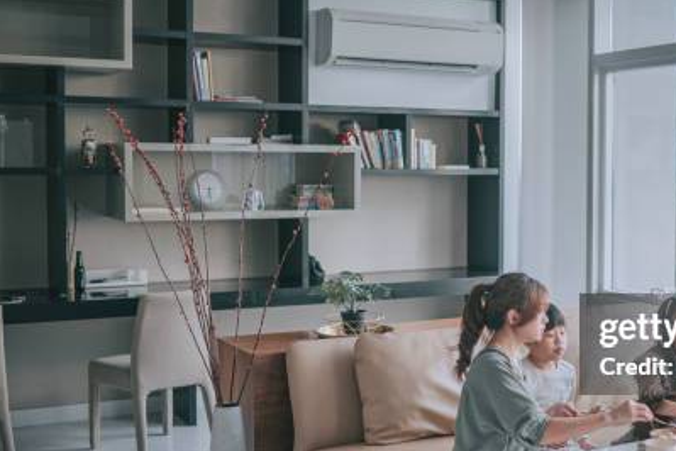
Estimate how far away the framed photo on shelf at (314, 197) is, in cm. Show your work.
Edges: (293, 197), (333, 196)
True size ~ 21.3 cm
Size in the image = sqrt((333 - 293)**2 + (197 - 196)**2) = 40 px
Focal length ~ 1080 px
Distance from the camera = focal length * true size / size in the image = 1080 * 21.3 / 40 = 575.1 cm
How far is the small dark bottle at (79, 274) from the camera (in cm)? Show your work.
Edges: (80, 250), (79, 299)
True size ~ 23.6 cm
Size in the image = sqrt((80 - 79)**2 + (299 - 250)**2) = 49 px
Distance from the camera = focal length * true size / size in the image = 1080 * 23.6 / 49 = 520.2 cm
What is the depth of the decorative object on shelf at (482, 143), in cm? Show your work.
Edges: (479, 122), (482, 168)
True size ~ 27.0 cm
Size in the image = sqrt((482 - 479)**2 + (168 - 122)**2) = 46 px
Distance from the camera = focal length * true size / size in the image = 1080 * 27.0 / 46 = 633.9 cm
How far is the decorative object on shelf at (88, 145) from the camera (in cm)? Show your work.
Edges: (87, 124), (87, 166)
True size ~ 20.7 cm
Size in the image = 166 - 124 = 42 px
Distance from the camera = focal length * true size / size in the image = 1080 * 20.7 / 42 = 532.3 cm
